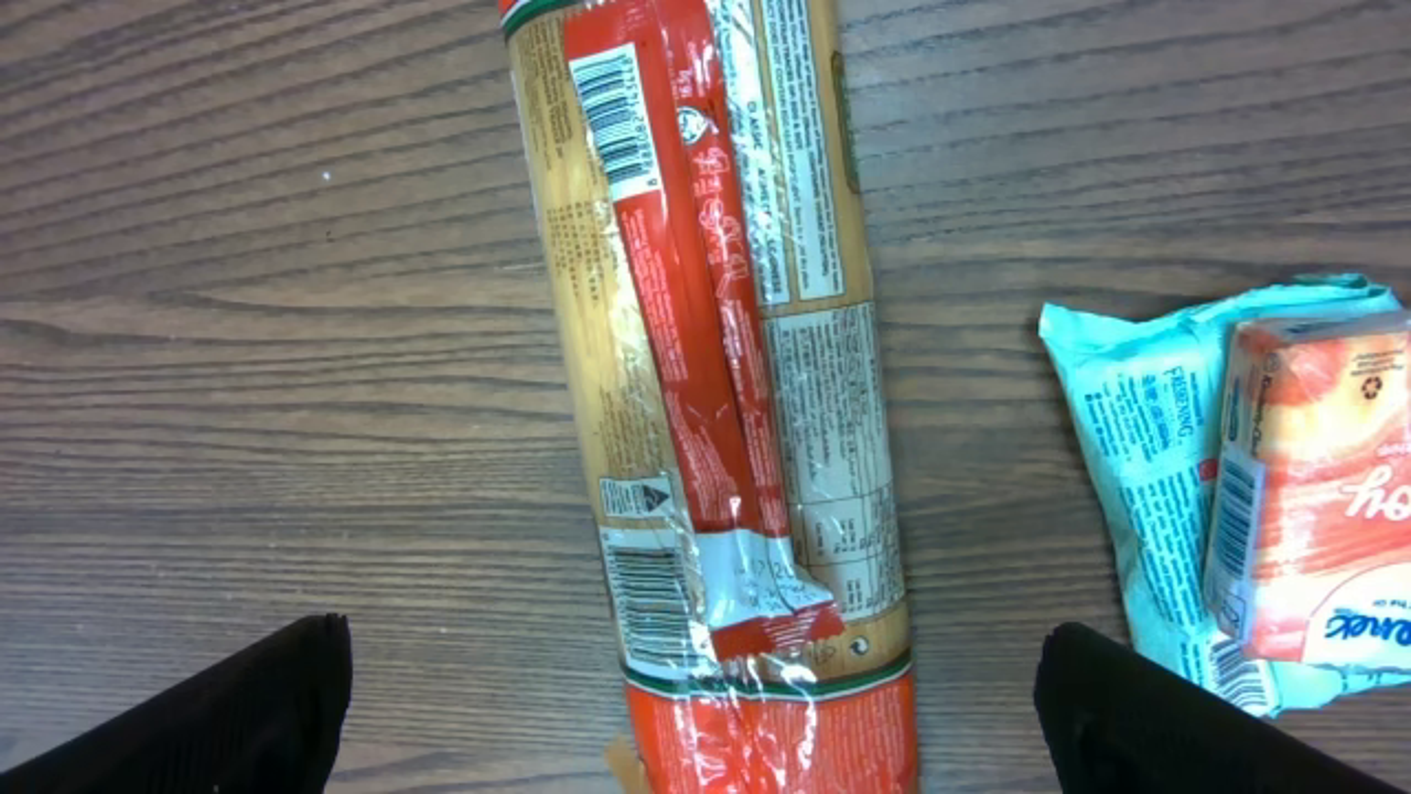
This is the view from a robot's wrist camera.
The barcode at x=605, y=73 length? -> 32 millimetres
I'm wondering how far the barcode at x=605, y=73 is from the packet at x=1310, y=532. -> 181 millimetres
